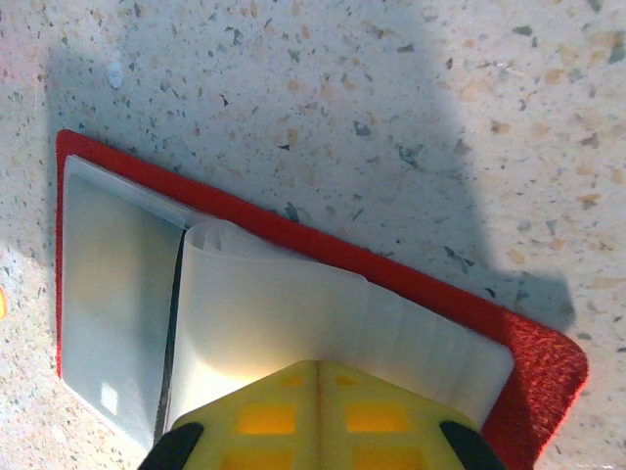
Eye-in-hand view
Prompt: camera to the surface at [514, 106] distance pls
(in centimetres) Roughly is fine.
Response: 7

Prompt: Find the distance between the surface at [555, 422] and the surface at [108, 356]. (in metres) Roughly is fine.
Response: 0.13

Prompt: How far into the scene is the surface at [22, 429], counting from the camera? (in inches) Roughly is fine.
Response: 8

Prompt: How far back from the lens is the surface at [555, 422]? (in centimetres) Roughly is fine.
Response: 8

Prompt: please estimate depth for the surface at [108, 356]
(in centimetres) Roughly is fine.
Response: 13

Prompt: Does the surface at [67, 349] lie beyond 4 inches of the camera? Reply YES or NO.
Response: YES

